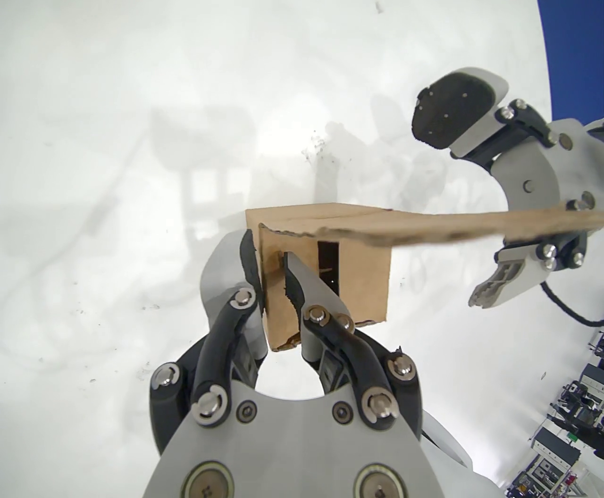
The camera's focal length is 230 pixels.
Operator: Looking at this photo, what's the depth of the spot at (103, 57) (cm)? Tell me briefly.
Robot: The depth is 13.0cm.
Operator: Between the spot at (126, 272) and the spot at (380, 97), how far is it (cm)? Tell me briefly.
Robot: The distance is about 26.5cm.
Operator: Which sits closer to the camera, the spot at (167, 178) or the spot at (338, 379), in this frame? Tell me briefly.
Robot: The spot at (338, 379), I think.
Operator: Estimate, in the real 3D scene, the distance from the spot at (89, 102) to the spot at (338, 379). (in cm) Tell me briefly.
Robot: Around 21.1cm, point to point.
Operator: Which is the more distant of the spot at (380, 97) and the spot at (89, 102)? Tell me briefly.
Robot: The spot at (380, 97) is further away.
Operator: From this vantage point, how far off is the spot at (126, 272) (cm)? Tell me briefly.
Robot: Its depth is about 16.8cm.
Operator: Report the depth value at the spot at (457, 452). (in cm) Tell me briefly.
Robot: I'd estimate 31.3cm.
